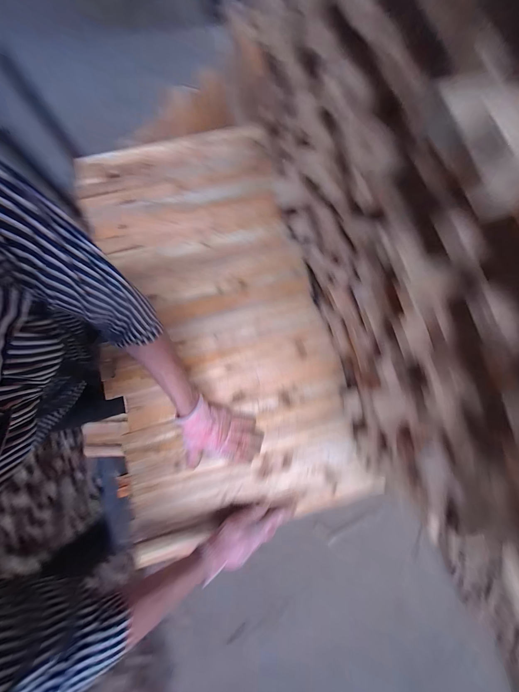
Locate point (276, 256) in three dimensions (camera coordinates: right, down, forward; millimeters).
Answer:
(43, -221, 578)

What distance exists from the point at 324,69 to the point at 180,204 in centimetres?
39.9

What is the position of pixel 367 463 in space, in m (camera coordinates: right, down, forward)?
(0.233, 0.255, 0.504)

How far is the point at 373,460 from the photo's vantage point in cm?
48.9

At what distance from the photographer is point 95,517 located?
136.9cm

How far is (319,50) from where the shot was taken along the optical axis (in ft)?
1.102

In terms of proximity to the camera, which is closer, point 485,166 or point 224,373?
point 485,166

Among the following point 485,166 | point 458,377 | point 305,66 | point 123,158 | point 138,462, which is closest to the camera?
point 485,166

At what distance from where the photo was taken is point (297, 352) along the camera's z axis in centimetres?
53.3

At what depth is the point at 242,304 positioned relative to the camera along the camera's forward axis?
0.548 m

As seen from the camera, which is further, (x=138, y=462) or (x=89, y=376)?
(x=89, y=376)

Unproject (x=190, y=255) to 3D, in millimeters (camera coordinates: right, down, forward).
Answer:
(-169, -222, 570)

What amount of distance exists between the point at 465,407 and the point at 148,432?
0.534m

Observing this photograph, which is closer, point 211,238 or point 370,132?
point 370,132

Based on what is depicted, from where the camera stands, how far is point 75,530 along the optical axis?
4.132 feet

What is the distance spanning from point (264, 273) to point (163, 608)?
0.613 meters

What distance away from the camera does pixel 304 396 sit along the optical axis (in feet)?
1.700

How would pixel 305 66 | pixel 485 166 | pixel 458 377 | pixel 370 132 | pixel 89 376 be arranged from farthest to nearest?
pixel 89 376 > pixel 305 66 > pixel 370 132 > pixel 458 377 > pixel 485 166

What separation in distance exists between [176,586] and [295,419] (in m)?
0.327

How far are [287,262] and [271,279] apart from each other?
60 mm

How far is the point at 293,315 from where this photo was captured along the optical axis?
545mm

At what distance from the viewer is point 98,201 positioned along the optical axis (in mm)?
595

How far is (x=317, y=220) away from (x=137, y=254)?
0.427m
